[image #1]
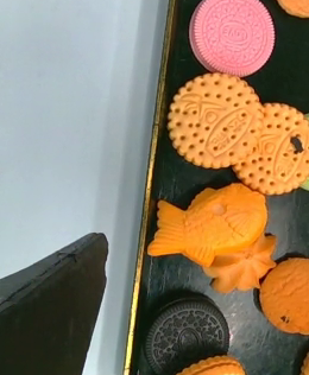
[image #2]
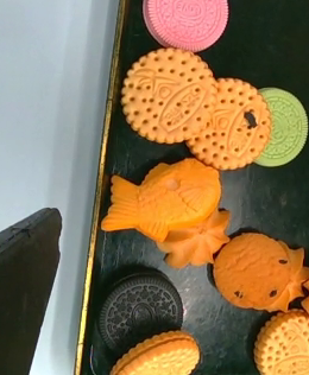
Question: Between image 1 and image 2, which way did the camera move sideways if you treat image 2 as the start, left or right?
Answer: left

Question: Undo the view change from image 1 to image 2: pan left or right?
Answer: left

